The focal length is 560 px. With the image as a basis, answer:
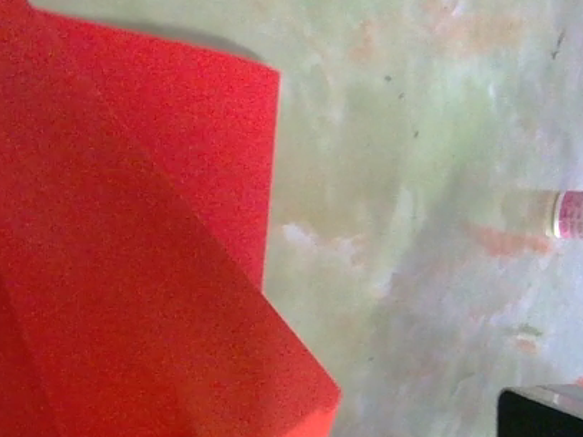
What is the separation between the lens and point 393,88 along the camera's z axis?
0.177 m

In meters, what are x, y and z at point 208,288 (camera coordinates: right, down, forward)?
(-0.014, 0.012, 0.094)

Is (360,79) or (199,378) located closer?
(199,378)

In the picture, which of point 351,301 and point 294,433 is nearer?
point 294,433

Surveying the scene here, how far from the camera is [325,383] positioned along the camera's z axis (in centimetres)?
11.4

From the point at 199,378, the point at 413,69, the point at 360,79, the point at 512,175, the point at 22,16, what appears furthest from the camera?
the point at 512,175

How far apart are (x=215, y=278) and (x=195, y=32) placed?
0.161 feet

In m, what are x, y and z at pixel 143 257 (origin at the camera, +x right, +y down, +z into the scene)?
(-0.023, 0.006, 0.087)

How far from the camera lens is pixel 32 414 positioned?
8.4 centimetres

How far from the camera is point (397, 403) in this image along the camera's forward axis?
0.665 ft

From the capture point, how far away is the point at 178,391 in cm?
9.2

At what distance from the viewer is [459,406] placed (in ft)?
0.846

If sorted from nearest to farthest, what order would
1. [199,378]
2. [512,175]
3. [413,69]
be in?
[199,378] < [413,69] < [512,175]

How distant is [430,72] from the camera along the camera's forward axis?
19.8 centimetres

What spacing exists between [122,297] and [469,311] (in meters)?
0.200

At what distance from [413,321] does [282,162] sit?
0.098 m

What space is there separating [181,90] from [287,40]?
39 millimetres

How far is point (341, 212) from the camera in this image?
16.0cm

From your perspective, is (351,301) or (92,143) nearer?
(92,143)

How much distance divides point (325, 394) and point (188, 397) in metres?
0.033

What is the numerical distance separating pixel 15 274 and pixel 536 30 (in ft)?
0.929

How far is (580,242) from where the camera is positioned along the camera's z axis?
17.35 inches

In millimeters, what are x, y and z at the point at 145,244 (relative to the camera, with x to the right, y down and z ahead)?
(-23, 4, 87)
